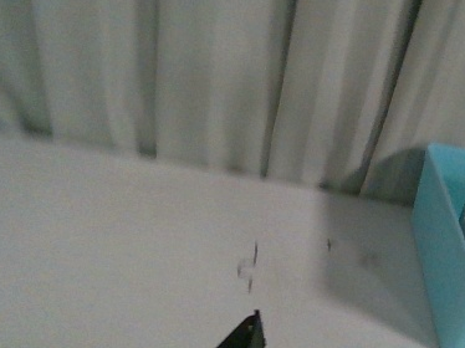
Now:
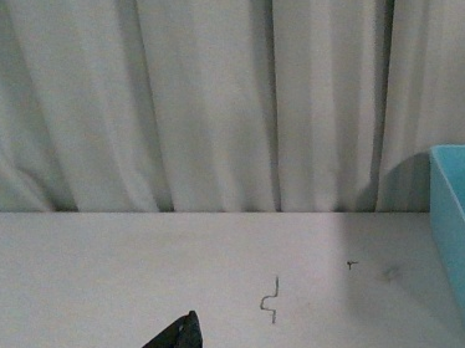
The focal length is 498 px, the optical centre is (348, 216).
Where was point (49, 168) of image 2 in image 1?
[30, 89]
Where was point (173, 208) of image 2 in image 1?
[155, 152]
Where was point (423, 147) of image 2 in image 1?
[419, 142]
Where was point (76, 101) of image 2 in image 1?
[76, 25]
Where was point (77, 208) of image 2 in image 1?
[52, 132]
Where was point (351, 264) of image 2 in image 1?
[330, 244]
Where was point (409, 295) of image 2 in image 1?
[384, 284]
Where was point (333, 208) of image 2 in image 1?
[319, 184]
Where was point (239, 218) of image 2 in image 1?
[223, 177]
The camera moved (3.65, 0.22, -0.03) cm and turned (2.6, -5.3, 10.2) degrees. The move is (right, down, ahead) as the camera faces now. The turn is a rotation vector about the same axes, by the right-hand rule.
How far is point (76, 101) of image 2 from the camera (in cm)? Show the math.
Match in image 1: (76, 25)
Lens distortion: small
Without the rotation = (76, 25) rotated by (-2.6, 5.3, -10.2) degrees = (111, 102)
Shift in x = 111 - 76 = 35 px
Pixels from centre = 111 - 348 = -237 px
Depth = (focal length * move right - pixels from centre * move ahead) / shift = (498 * 3.65 - (-237) * (-0.03)) / 35 = (1817.7 - 7.11) / 35 = 1810.59 / 35 = 51.7 cm
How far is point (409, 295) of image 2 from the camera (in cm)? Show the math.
Match in image 1: (384, 284)
Lens distortion: small
Without the rotation = (384, 284) rotated by (-2.6, 5.3, -10.2) degrees = (445, 296)
Shift in x = 445 - 409 = 36 px
Pixels from centre = 445 - 348 = 97 px
Depth = (focal length * move right - pixels from centre * move ahead) / shift = (498 * 3.65 - 97 * (-0.03)) / 36 = (1817.7 - (-2.91)) / 36 = 1820.61 / 36 = 50.6 cm
